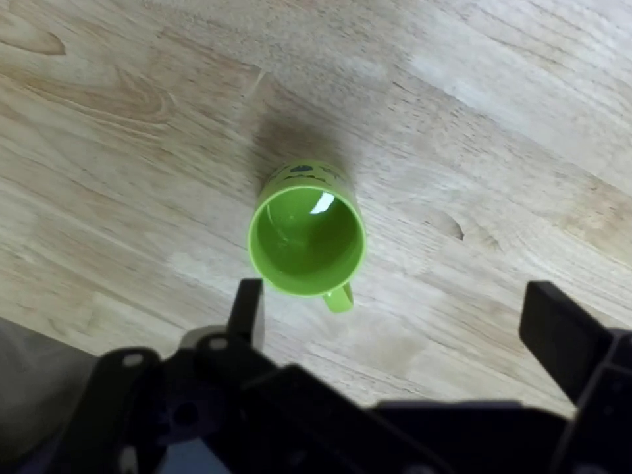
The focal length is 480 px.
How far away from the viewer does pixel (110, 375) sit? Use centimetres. Roughly 10.0 cm.
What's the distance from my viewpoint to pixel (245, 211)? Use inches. Roughly 17.0 in.
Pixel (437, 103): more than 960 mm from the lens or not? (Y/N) N.
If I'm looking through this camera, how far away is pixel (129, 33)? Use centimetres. Roughly 38.1 cm.
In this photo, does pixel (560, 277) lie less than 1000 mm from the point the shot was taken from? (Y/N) Y.
